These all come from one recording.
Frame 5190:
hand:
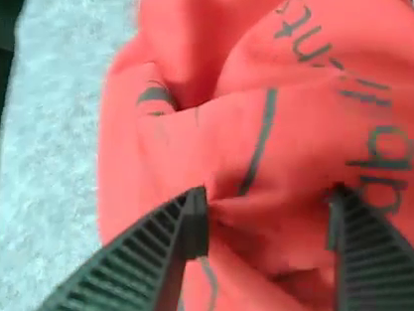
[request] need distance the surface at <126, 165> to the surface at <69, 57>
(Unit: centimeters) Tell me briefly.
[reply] Best guess: 11.6cm.
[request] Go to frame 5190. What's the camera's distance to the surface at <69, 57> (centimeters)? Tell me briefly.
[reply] 29.7cm or so.
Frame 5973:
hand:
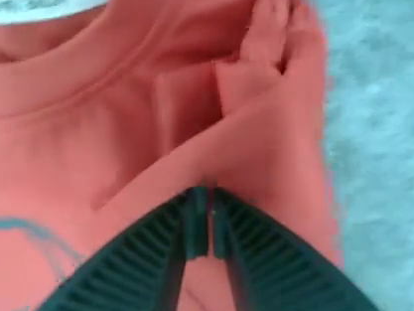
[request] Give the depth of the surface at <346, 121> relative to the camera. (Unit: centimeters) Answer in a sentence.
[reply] That's 14.1cm.
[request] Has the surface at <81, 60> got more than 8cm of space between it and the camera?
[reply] yes
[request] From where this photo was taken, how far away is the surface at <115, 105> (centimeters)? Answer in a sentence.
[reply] It's about 12.6cm away.
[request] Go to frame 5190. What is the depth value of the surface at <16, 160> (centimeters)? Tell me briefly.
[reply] 32.5cm.
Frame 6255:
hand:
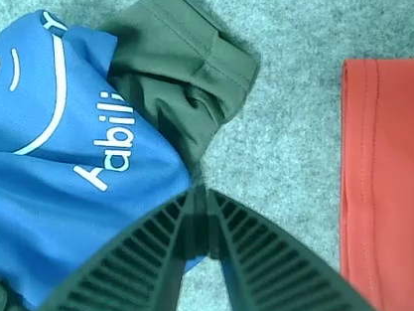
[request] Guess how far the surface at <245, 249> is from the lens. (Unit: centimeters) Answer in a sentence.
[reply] The surface at <245, 249> sits about 10.5cm away.
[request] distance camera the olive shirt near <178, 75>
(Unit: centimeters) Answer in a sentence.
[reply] Its depth is about 24.0cm.
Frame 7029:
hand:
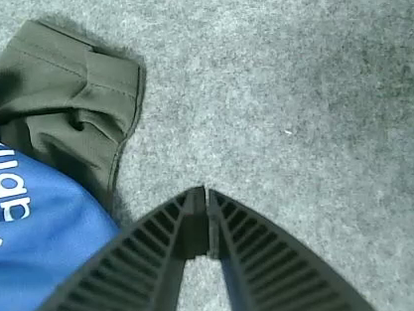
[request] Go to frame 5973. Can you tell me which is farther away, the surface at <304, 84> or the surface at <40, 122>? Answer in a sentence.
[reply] The surface at <40, 122>, it's more distant.
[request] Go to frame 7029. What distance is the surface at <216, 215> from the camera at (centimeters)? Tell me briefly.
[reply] 11.9cm.
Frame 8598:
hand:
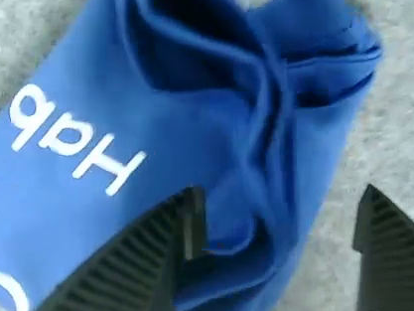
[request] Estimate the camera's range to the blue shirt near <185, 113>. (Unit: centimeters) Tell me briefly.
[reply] 15.0cm.
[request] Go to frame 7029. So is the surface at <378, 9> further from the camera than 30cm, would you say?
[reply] no
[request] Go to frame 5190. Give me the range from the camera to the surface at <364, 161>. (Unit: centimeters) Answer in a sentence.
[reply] It's 13.6cm away.
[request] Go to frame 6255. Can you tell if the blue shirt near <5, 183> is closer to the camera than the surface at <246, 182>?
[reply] yes
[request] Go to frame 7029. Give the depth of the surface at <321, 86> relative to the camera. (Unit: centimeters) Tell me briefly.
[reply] Close to 21.4cm.
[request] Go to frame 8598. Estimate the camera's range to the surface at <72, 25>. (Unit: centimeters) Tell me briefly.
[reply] About 14.4cm from the camera.
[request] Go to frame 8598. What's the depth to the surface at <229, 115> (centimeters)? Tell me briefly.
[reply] Close to 14.5cm.
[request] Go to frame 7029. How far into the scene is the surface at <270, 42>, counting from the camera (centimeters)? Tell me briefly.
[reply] Looks like 22.0cm.
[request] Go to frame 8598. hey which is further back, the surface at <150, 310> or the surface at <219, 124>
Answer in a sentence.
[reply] It's the surface at <219, 124>.
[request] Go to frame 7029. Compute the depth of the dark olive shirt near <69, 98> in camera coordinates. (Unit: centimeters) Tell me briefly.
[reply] Estimated at 22.7cm.
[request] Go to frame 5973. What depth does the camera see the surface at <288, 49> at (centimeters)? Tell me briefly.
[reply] Somewhere near 10.7cm.
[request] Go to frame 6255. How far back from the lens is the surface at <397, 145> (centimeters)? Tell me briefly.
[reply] Estimated at 24.0cm.
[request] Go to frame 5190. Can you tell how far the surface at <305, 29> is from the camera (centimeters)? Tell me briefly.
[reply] Roughly 16.4cm from the viewpoint.
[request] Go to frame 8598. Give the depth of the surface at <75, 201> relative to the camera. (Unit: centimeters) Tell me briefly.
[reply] Roughly 16.0cm from the viewpoint.
